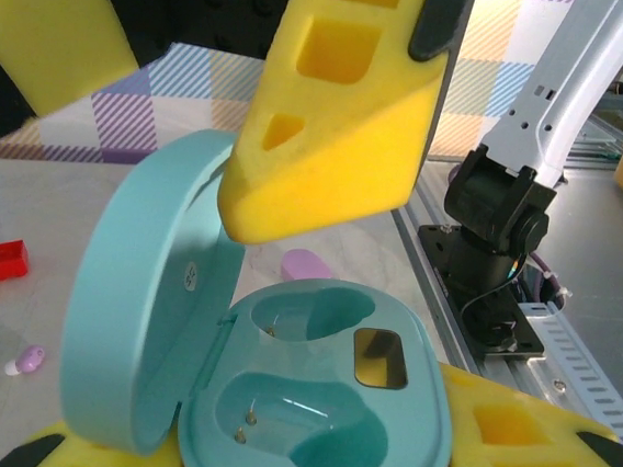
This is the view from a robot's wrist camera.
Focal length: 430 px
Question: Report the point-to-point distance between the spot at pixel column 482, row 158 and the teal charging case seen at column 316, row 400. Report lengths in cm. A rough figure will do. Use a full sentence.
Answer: The spot at pixel column 482, row 158 and the teal charging case seen at column 316, row 400 sit about 37 centimetres from each other.

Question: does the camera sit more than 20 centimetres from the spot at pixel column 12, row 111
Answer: no

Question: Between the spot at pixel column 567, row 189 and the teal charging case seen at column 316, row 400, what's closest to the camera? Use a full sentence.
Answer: Comparing how far the spot at pixel column 567, row 189 and the teal charging case seen at column 316, row 400 are from the camera, the nearer is the teal charging case seen at column 316, row 400.

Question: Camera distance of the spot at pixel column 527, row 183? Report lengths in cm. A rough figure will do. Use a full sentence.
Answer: By my estimate, the spot at pixel column 527, row 183 is 35 centimetres from the camera.

